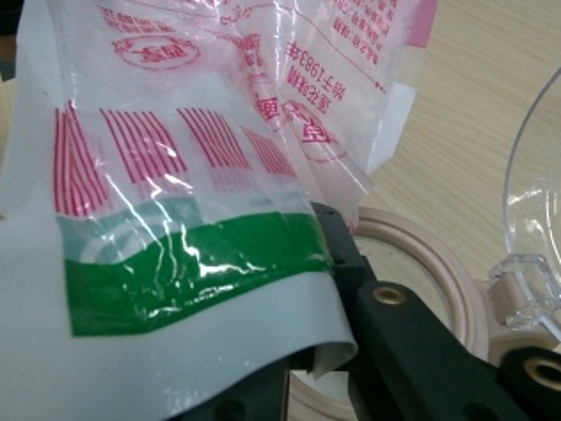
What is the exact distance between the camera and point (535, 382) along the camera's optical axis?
5.7cm

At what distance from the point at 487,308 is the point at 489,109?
248mm

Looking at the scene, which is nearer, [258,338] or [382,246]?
[258,338]

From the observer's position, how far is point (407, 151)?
29.6cm

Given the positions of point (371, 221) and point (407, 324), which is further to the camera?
point (371, 221)

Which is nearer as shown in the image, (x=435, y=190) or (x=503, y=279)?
(x=503, y=279)

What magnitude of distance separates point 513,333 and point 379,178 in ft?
0.552

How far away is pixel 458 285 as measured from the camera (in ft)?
0.420

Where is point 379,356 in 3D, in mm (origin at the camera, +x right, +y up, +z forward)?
(16, -24, 63)

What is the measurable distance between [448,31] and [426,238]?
343 millimetres

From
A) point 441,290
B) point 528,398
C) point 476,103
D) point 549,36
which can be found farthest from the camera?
point 549,36

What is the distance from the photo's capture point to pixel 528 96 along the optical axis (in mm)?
328

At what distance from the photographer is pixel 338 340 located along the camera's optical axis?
6.8 centimetres

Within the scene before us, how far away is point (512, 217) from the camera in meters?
0.120

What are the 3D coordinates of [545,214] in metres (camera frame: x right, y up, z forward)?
(0.079, -0.001, 0.117)

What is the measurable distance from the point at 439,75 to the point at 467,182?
0.421ft

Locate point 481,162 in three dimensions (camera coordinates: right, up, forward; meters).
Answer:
(0.147, 0.035, 0.285)

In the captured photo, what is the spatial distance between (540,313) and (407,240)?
44 millimetres

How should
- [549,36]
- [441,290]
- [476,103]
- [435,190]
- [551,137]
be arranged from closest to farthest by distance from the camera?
[551,137] < [441,290] < [435,190] < [476,103] < [549,36]

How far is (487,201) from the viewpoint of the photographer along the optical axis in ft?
0.865

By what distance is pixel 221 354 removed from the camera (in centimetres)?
6.1

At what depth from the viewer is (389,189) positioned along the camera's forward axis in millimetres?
274

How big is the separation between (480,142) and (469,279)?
0.671 feet
